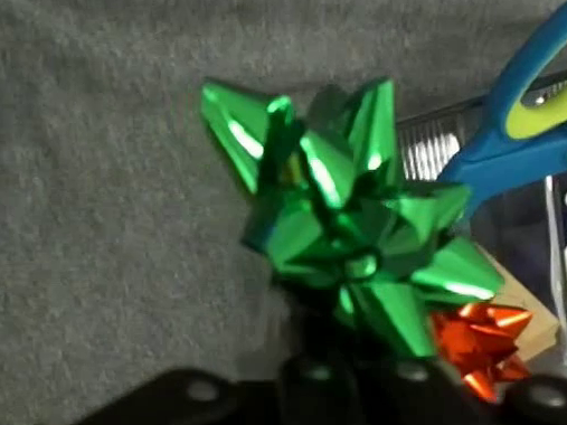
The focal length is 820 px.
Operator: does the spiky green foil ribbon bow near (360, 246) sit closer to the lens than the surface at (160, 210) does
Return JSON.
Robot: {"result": true}
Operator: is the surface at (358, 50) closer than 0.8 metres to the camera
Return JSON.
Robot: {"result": true}
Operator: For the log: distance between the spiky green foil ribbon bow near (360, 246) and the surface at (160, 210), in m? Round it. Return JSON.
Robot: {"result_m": 0.21}
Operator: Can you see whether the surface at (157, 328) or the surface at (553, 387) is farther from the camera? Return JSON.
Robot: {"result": "surface at (157, 328)"}
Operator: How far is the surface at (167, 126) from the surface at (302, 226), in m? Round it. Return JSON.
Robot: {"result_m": 0.20}
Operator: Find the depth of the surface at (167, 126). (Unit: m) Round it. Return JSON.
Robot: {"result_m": 0.33}
